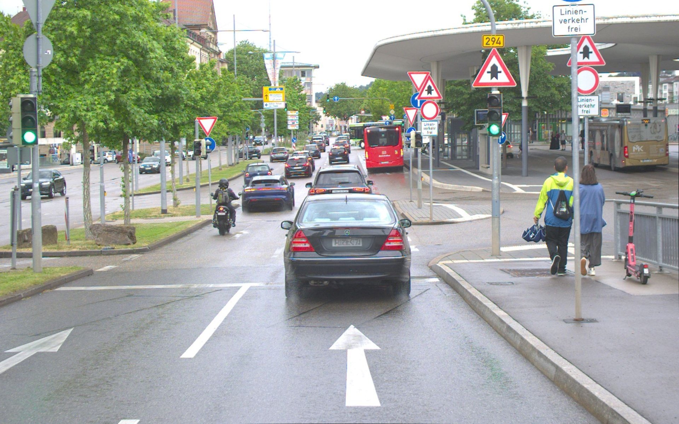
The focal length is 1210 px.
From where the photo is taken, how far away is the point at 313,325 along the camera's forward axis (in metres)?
13.4

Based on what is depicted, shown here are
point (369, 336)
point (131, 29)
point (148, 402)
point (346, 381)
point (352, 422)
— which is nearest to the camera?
point (352, 422)

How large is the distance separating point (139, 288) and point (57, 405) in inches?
390

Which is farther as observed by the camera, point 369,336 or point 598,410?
point 369,336

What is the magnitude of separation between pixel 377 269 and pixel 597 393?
22.9 feet

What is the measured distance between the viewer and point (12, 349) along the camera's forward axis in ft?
38.7

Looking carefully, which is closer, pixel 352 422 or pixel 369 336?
pixel 352 422

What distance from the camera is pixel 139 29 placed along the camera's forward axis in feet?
95.9

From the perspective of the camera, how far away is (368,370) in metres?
10.2

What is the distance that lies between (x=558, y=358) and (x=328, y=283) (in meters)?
5.50

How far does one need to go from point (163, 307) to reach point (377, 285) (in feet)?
9.14

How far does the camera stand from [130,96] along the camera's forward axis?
30346 mm

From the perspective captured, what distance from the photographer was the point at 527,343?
36.9ft

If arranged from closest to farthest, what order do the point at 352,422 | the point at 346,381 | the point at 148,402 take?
the point at 352,422
the point at 148,402
the point at 346,381

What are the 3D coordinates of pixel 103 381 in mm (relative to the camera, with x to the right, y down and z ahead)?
(-1889, 1389, 9771)

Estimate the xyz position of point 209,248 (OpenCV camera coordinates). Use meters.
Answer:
(-2.94, 0.94, 27.92)

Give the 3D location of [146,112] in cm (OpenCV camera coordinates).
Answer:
(-487, -242, 3103)

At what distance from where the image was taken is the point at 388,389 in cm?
922

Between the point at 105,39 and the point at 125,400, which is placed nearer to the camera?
the point at 125,400

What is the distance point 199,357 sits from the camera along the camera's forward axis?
11.0 meters

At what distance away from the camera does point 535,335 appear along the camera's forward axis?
1157 centimetres

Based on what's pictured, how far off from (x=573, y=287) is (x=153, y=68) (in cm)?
1688

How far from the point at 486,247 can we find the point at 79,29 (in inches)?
431
